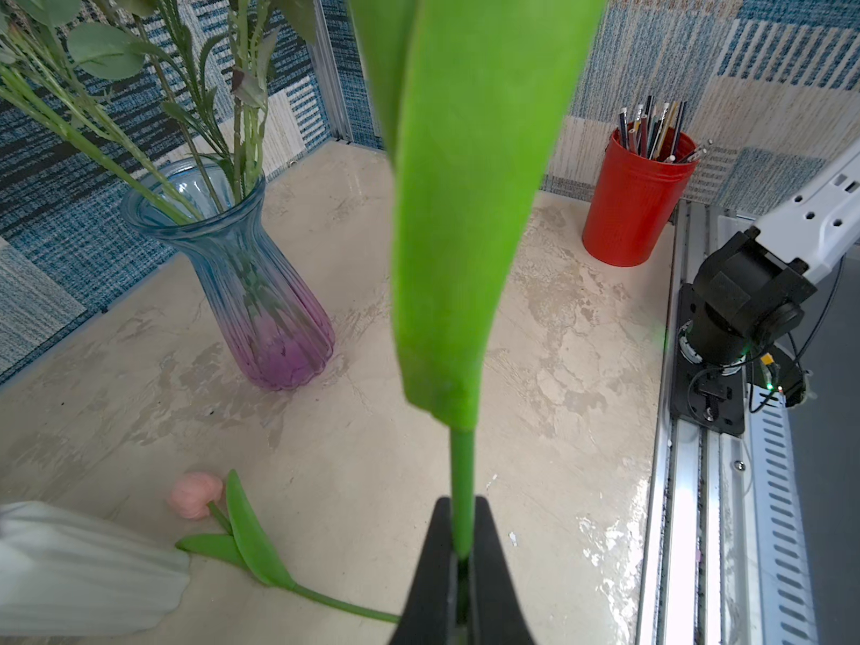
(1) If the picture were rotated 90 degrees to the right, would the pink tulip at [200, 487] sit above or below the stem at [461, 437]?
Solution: above
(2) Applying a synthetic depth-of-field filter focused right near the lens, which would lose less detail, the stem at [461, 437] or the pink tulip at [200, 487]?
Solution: the stem
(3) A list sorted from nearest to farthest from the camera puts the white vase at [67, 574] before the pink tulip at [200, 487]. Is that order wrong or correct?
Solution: correct
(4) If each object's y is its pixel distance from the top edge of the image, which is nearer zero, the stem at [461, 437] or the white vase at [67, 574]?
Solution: the stem
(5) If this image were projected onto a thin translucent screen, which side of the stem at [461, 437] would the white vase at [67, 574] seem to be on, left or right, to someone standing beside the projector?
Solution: left
